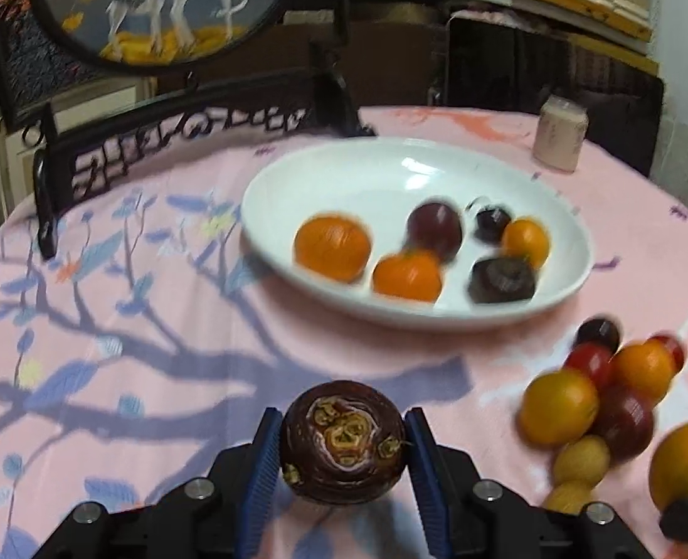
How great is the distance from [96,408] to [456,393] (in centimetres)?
18.9

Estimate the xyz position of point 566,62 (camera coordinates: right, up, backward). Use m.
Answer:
(1.188, 1.208, -1.588)

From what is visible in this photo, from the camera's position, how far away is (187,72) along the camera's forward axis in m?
0.342

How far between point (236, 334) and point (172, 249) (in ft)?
0.365

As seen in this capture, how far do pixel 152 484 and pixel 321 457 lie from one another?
9.6 cm

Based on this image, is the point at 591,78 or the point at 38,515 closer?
the point at 38,515

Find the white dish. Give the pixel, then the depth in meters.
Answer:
[405, 172], 0.359 meters

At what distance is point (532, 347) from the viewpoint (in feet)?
0.665

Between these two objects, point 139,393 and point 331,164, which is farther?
point 331,164

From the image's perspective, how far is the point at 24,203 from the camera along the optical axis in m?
0.369

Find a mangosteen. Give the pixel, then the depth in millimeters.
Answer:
(342, 451), 99 millimeters

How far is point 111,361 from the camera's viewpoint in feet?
0.628

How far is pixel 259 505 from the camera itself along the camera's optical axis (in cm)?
7.8

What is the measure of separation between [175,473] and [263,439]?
0.081 metres

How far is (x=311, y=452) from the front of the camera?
0.100 meters

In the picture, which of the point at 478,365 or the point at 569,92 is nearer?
the point at 478,365

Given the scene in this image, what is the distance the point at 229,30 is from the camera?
345 millimetres

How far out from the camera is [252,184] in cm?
27.5

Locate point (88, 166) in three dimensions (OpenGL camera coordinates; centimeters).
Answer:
(-26.9, 12.7, -33.3)
